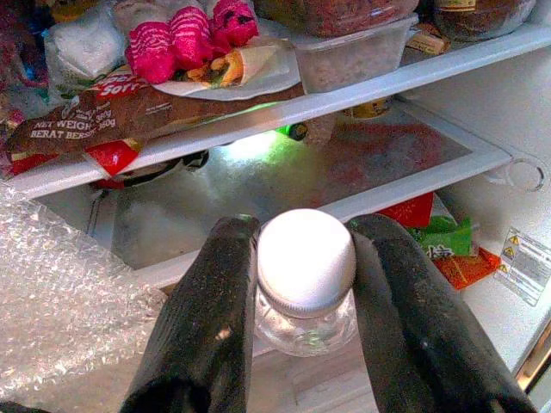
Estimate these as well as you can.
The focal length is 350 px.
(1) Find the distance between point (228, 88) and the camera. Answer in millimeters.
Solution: 247 millimeters.
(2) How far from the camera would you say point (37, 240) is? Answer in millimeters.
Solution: Its depth is about 157 millimeters.
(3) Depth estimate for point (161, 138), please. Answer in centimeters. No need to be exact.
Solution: I'd estimate 28 centimeters.
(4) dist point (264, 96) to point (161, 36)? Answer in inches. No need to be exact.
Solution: Straight line: 4 inches.
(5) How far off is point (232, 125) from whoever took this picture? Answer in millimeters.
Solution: The depth is 290 millimeters.
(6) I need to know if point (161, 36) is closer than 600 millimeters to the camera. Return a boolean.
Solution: true
